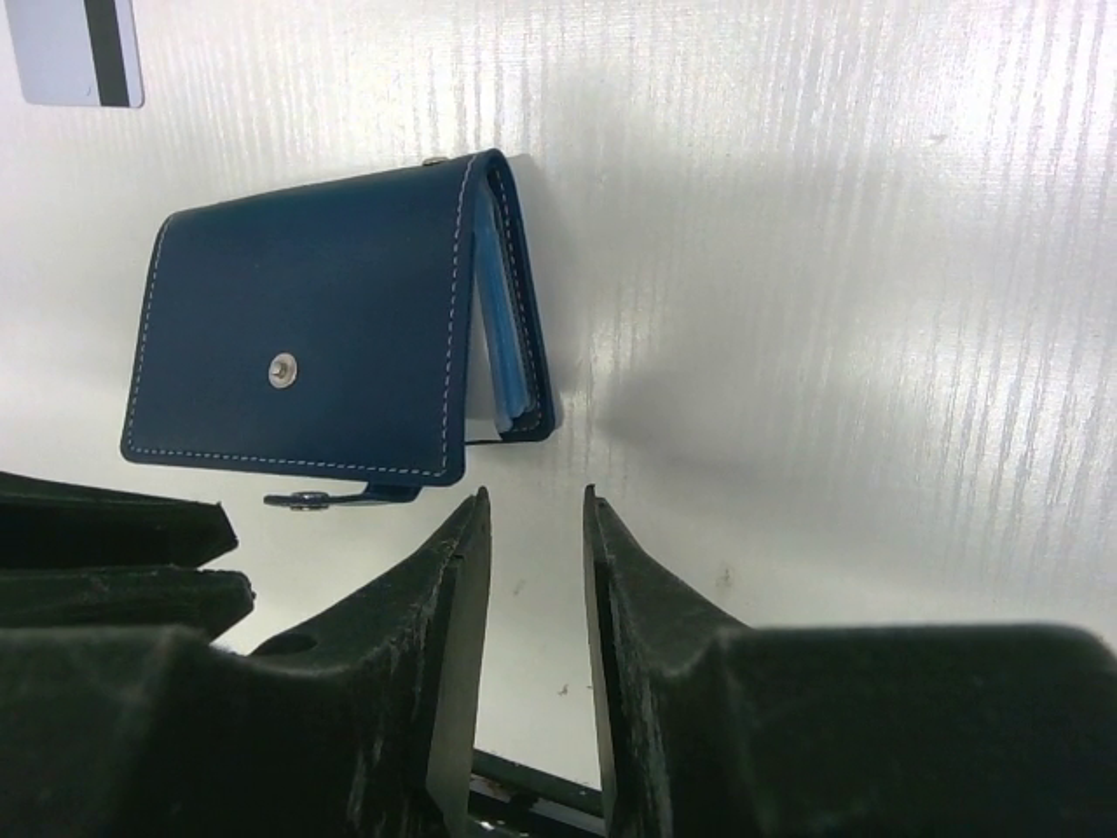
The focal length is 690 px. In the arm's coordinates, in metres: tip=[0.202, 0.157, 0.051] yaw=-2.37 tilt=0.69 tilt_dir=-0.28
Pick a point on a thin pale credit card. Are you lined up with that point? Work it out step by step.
Thin pale credit card: pixel (75, 44)
Spot straight below the gripper: (596, 457)
Error right in the picture: about -0.167 m
Error up in the picture: about 0.115 m
Picture right, in the arm's axes = (cos(yaw), sin(yaw)) = (cos(-2.37), sin(-2.37)) = (-0.717, -0.697)
Picture up, in the arm's axes = (-sin(yaw), cos(yaw)) = (0.697, -0.717)
Move = error right * picture right + error up * picture up = -0.167 * (-0.717, -0.697) + 0.115 * (0.697, -0.717) = (0.200, 0.034) m
New position = tip + move = (0.202, 0.157) + (0.200, 0.034) = (0.402, 0.191) m
Distance to move = sqrt(0.200^2 + 0.034^2) = 0.203 m
Lined up (within 0.02 m)? 0.203 >= 0.02, so no
